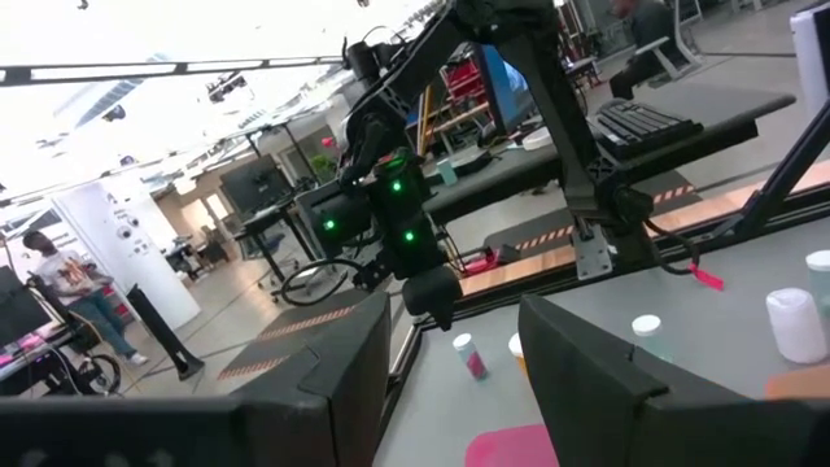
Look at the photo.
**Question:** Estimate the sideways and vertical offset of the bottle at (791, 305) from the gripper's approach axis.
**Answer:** 31.0 centimeters right and 12.2 centimeters down

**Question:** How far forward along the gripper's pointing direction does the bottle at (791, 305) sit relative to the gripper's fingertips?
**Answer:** ~22.1 centimeters

